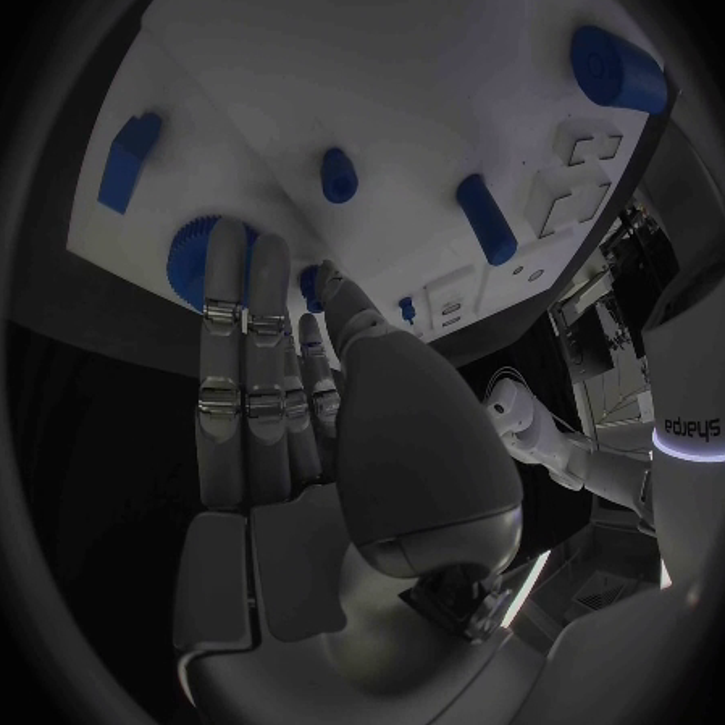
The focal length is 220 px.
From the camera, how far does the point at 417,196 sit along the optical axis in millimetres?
95

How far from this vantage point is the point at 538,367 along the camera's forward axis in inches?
43.87

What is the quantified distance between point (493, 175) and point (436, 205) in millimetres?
36

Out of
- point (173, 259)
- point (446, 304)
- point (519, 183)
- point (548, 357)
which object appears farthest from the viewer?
point (548, 357)

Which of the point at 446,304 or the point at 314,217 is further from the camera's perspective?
the point at 446,304

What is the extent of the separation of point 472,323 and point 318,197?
1.103 ft

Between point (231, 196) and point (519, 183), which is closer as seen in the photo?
point (231, 196)

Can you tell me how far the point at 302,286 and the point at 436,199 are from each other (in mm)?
96

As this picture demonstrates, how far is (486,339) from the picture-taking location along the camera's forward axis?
18.58 inches

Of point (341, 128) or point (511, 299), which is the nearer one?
point (341, 128)

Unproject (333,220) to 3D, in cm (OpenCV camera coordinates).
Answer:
(-1.4, -5.6, 9.7)

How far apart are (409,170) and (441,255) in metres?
0.094

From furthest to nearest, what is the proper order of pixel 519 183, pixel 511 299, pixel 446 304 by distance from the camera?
1. pixel 511 299
2. pixel 446 304
3. pixel 519 183

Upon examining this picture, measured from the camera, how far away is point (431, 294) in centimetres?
19.9

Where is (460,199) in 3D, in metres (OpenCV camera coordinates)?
(0.051, -0.067, 0.093)

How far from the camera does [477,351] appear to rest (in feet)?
1.755

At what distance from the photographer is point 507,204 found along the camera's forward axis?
0.122 m

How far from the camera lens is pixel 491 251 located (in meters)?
0.084

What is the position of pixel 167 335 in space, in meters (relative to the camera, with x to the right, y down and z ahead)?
(-0.183, -0.019, 0.152)

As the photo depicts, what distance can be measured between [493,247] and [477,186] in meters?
0.029

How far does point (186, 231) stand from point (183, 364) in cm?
17.9

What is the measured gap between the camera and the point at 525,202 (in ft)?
0.395

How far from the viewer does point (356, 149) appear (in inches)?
2.72
